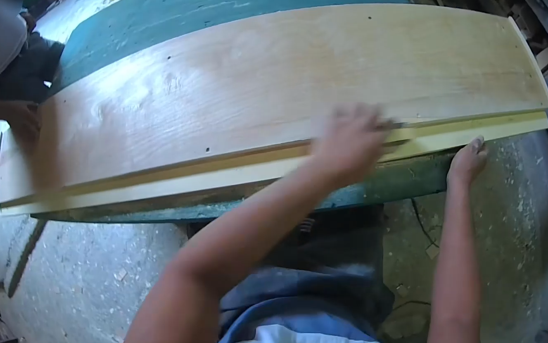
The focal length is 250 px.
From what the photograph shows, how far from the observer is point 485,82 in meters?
0.402

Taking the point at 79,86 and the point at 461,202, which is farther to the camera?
the point at 79,86

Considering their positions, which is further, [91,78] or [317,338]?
[91,78]

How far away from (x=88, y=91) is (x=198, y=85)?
1.104ft

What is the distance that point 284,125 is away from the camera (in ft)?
1.414

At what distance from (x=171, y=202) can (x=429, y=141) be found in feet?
1.654

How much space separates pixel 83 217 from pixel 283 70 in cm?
57.6

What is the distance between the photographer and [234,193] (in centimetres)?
44.8

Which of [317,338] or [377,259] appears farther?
[377,259]

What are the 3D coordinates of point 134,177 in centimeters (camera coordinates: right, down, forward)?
(-27.4, 1.4, 44.5)

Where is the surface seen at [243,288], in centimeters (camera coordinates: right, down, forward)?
(-6.5, 23.9, 47.9)

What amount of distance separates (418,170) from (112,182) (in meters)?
0.614

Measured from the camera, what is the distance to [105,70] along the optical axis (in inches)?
19.61

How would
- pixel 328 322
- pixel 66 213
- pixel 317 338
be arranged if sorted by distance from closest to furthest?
pixel 317 338 → pixel 328 322 → pixel 66 213

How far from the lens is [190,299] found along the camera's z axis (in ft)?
0.855

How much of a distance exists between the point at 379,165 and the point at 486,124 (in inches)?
11.79

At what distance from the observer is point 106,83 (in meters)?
0.490

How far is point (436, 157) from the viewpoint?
42.9 centimetres

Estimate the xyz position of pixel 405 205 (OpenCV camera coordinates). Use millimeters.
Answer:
(606, 160, 1056)

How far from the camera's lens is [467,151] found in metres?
0.379

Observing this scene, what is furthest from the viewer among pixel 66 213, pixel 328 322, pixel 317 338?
pixel 66 213

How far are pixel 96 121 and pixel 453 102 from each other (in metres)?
0.780

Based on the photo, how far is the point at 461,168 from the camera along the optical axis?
38.0 cm
